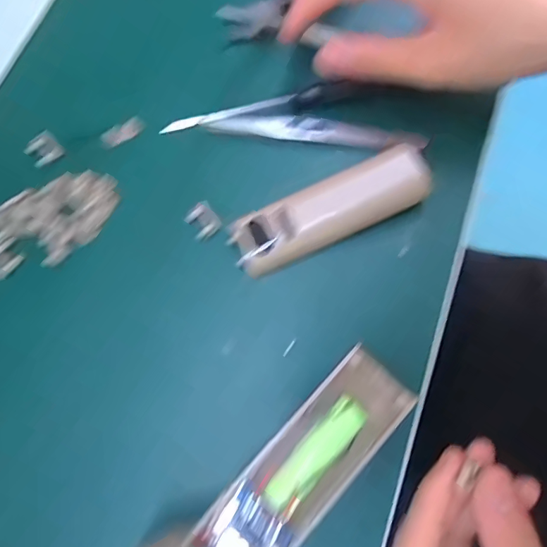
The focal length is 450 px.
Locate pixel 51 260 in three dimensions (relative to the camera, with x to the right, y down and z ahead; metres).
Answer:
(-0.121, -0.007, 0.248)

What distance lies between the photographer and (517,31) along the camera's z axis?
7.99 inches

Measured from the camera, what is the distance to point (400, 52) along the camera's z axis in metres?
0.22

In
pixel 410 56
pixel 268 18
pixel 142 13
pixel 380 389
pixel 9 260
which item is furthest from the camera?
pixel 142 13

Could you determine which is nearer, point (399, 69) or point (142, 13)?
point (399, 69)

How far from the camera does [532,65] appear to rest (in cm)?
21.2

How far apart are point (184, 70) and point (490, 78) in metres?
0.23

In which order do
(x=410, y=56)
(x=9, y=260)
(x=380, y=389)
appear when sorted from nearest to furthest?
(x=380, y=389), (x=410, y=56), (x=9, y=260)

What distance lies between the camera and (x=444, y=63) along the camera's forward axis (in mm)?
219

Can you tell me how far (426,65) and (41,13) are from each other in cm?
27.7

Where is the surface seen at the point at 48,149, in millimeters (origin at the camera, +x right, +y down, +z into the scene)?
(-133, -74, 267)

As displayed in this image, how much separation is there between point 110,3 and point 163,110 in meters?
0.08

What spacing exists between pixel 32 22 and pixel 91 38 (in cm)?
4.0

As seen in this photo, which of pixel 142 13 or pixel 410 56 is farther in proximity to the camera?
pixel 142 13

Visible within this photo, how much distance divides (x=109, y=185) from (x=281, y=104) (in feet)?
0.36

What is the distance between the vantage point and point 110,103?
34.6 centimetres

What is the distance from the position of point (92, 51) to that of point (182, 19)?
0.07 m

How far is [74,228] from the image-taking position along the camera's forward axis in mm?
251

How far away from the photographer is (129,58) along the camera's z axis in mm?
337

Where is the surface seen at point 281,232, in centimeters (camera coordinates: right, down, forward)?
(0.4, -2.1, 23.4)

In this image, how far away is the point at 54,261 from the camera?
0.25 m

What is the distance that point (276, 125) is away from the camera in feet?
0.85

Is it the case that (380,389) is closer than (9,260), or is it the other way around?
(380,389)
